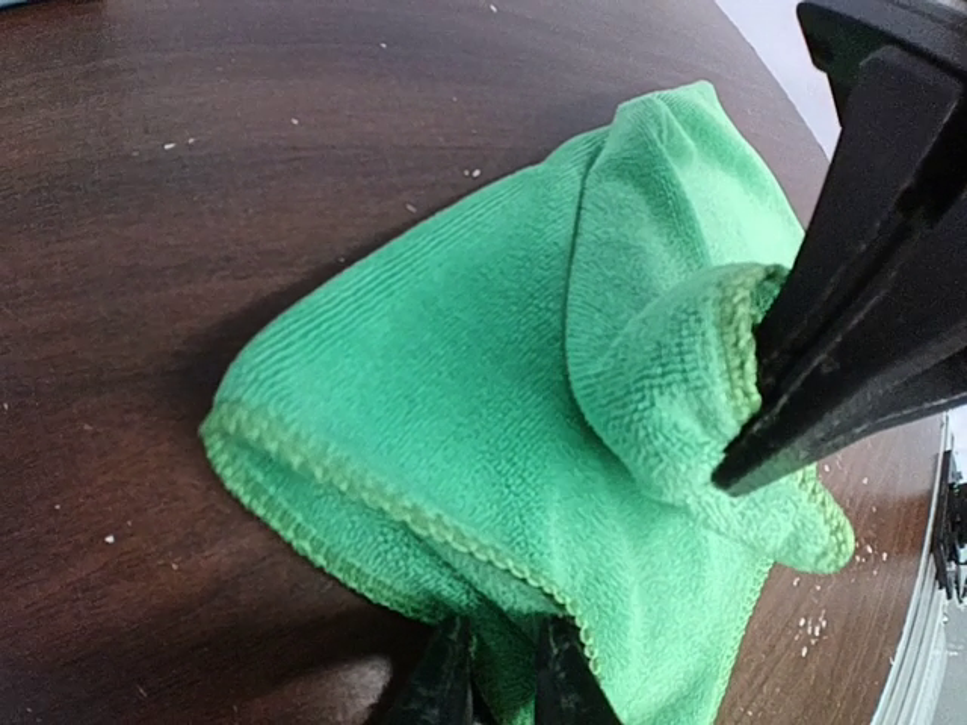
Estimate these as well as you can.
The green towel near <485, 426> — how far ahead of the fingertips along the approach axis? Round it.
3 cm
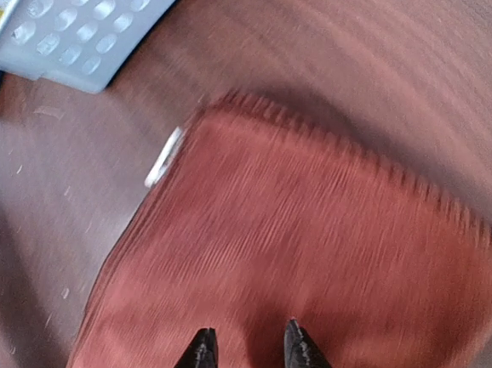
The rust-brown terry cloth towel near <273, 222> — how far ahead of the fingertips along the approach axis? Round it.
3 cm
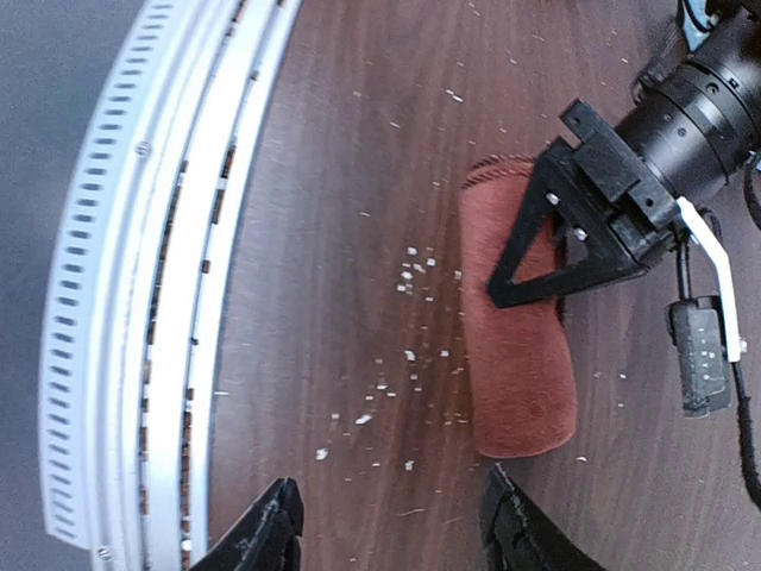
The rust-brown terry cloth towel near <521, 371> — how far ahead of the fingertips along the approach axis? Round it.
10 cm
